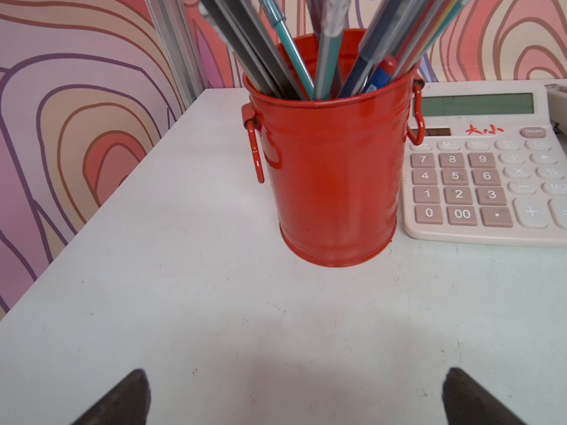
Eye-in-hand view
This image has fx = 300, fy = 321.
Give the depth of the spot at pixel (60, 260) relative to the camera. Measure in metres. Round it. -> 0.26 metres
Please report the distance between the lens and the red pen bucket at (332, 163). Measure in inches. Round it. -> 6 inches
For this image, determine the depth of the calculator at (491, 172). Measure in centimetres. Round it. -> 22 centimetres
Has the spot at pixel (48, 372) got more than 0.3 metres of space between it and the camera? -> No
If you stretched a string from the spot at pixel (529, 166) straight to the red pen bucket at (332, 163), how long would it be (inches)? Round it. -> 7 inches
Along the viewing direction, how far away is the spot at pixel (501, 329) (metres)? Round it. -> 0.16 metres
